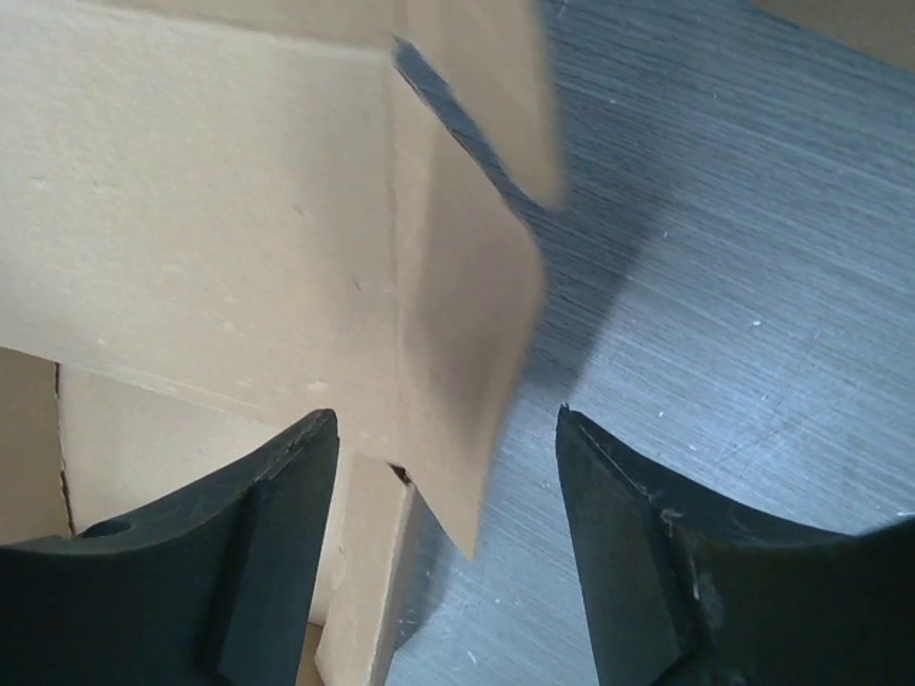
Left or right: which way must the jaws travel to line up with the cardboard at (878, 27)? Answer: right
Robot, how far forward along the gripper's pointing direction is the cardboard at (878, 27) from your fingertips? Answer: 11.3 cm
